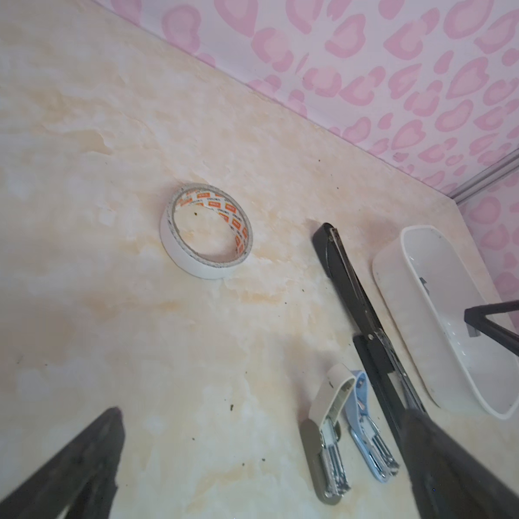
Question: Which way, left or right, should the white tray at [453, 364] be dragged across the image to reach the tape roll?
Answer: left

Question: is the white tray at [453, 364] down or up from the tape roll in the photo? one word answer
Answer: down

